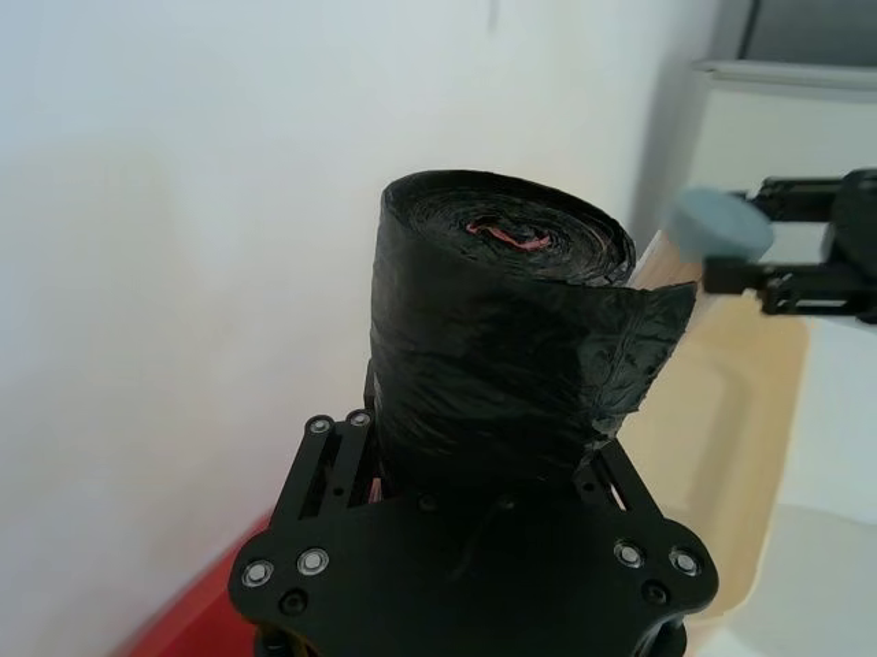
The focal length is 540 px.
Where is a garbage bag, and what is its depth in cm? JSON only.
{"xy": [515, 352], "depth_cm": 9.2}
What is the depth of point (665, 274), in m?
0.261
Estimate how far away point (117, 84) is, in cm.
19.9
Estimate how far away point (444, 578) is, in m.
0.096
